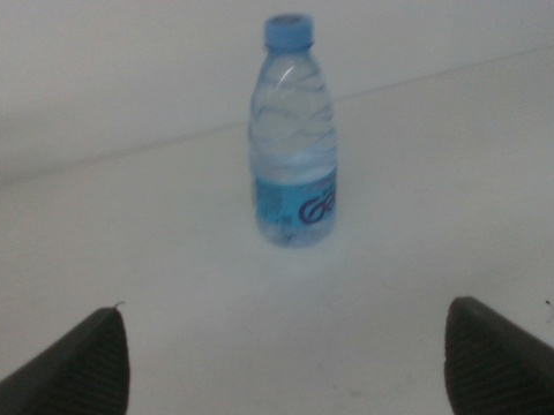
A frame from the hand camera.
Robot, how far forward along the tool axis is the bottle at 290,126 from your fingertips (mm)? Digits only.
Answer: 245
